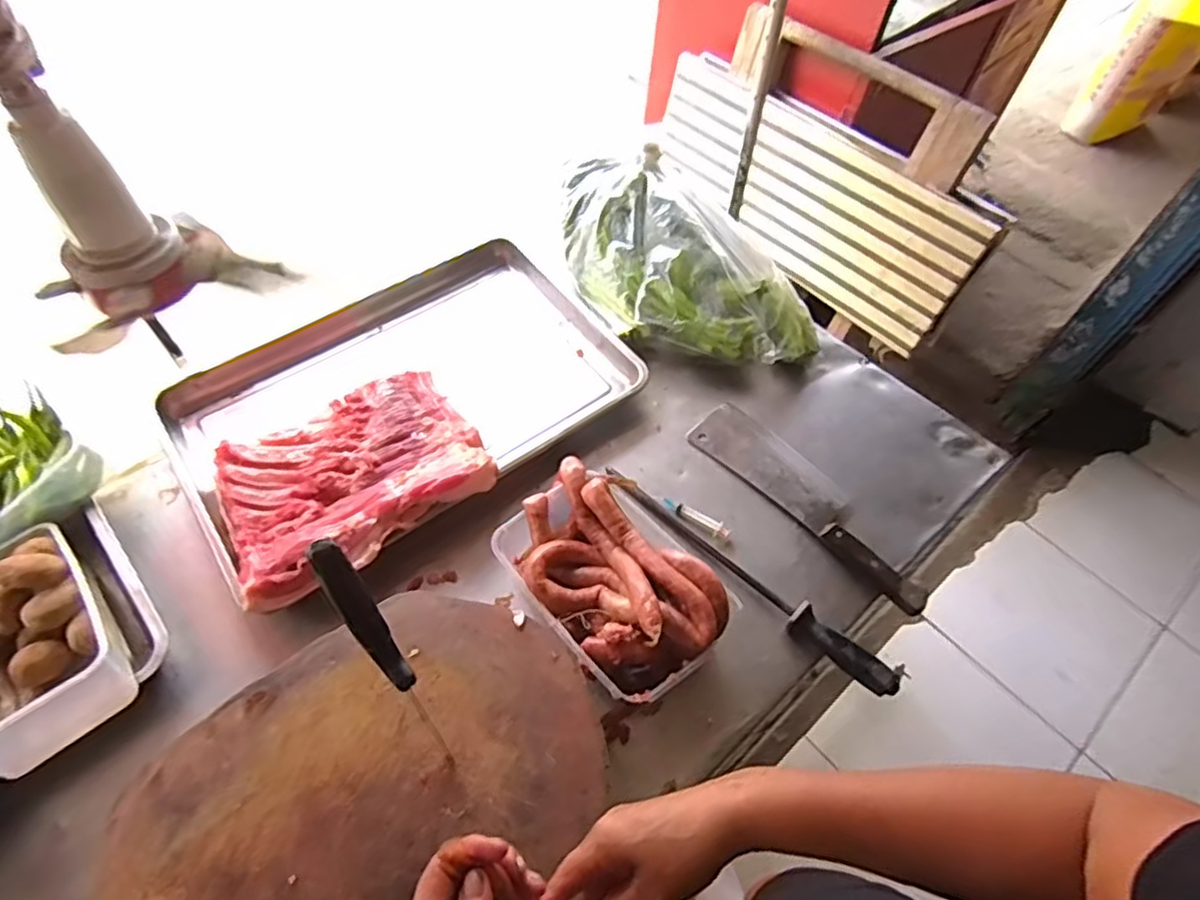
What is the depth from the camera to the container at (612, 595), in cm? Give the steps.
Edges: (526, 497), (695, 666)
Physical span parallel to the image plane ≈ 26.6 cm
Span in the image = sqrt((695 - 526)^2 + (666 - 497)^2) = 239 px
Focal length ≈ 670 px
Depth = focal length * physical span / span in the image = 670 * 26.6 / 239 = 74.6 cm
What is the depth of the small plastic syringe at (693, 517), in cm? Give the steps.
Edges: (663, 503), (731, 536)
Physical span parallel to the image plane ≈ 9.4 cm
Span in the image = sqrt((731 - 663)^2 + (536 - 503)^2) = 76 px
Depth = focal length * physical span / span in the image = 670 * 9.4 / 76 = 82.9 cm
